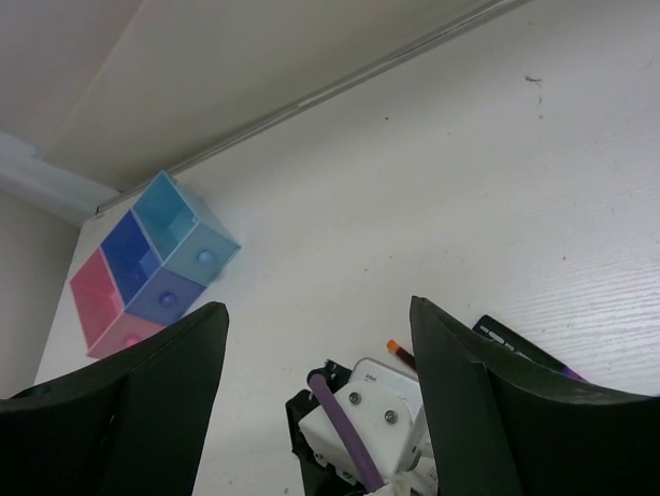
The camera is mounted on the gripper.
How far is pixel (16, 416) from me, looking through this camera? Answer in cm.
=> approximately 5.1 centimetres
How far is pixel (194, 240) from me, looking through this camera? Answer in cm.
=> approximately 52.5 centimetres
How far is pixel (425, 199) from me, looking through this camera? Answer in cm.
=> approximately 45.0 centimetres
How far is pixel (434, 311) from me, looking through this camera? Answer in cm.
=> approximately 12.5 centimetres
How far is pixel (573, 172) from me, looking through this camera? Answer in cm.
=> approximately 37.8 centimetres
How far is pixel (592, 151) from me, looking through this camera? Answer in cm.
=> approximately 37.7 centimetres
